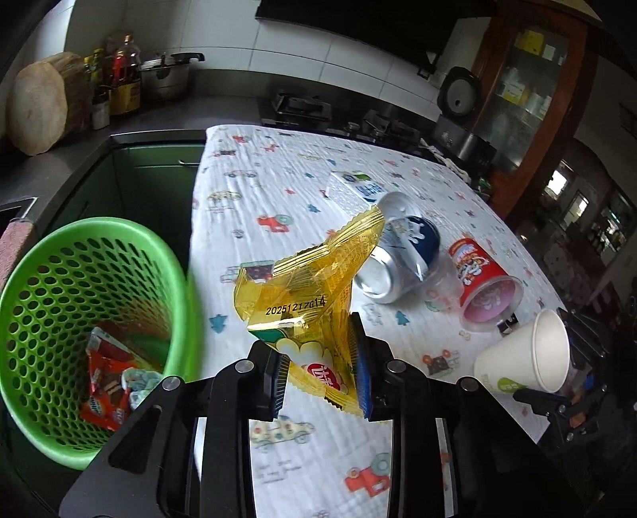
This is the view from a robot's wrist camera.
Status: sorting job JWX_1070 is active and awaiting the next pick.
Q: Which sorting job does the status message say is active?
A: JWX_1070
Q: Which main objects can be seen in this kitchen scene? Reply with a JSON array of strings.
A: ["yellow snack wrapper", "green basket", "crushed can", "red cup", "white paper cup", "small white box", "patterned cloth", "stove", "cooking pot", "bottles", "round wooden board", "glass-door cabinet", "black gripper"]
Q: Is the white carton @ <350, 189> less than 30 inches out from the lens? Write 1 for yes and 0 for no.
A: 1
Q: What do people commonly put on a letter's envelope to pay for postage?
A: A stamp
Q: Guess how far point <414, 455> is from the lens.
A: Estimated at 1.7 inches.
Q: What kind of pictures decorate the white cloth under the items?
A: It is printed with small colourful cartoon vehicles, along with little shapes such as stars and trees.
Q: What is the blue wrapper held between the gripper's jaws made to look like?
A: The wrapper between the jaws is yellow, not blue.
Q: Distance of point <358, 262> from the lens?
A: Maybe 4.2 inches.
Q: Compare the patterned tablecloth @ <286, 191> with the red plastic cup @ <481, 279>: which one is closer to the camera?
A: The nearer one is the red plastic cup.
